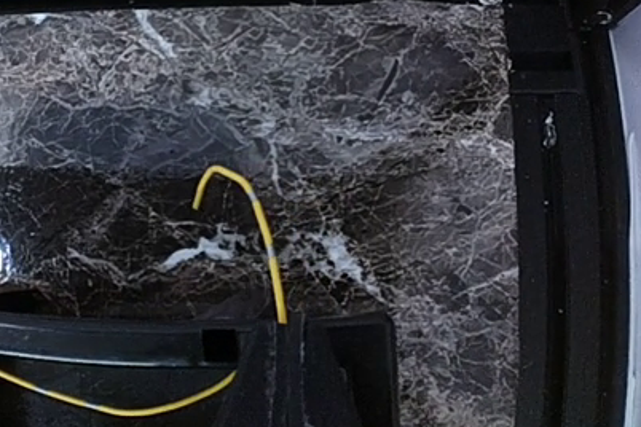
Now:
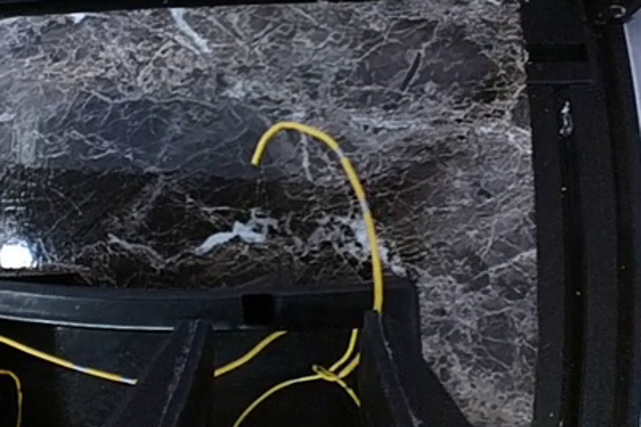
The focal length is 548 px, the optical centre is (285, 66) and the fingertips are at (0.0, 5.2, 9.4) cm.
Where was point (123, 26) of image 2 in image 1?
[85, 28]
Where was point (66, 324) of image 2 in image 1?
[14, 354]
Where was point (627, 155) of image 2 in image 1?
[611, 167]
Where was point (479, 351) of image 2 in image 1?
[457, 373]
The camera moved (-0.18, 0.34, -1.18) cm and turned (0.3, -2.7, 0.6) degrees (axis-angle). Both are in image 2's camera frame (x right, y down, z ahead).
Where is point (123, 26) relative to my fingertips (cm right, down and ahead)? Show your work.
In image 1: (85, 28)
Lens distortion: too large to triangulate
Estimated depth ≈ 22.5 cm
Right of the camera ≈ -6.8 cm
Down from the camera ≈ -1.7 cm
From the fingertips = (right, down, depth) - fingertips = (-6.8, -1.7, 22.5) - (0.0, 5.2, 9.4) = (-6.8, -6.9, 13.1) cm
Between the fingers? no
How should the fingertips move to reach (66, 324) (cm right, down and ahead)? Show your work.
In image 1: (14, 354)
Lens distortion: too large to triangulate
Estimated depth ≈ 11.4 cm
Right of the camera ≈ -5.2 cm
Down from the camera ≈ 6.2 cm
From the fingertips = (right, down, depth) - fingertips = (-5.2, 6.2, 11.4) - (0.0, 5.2, 9.4) = (-5.2, 1.0, 2.0) cm
Between the fingers? no
